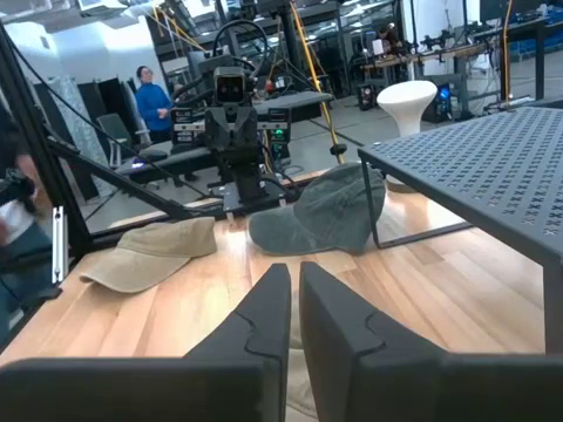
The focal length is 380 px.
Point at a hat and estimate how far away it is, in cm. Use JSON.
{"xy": [154, 250], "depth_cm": 58.9}
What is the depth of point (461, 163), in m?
0.333
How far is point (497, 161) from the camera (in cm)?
32.0
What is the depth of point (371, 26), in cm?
435.1
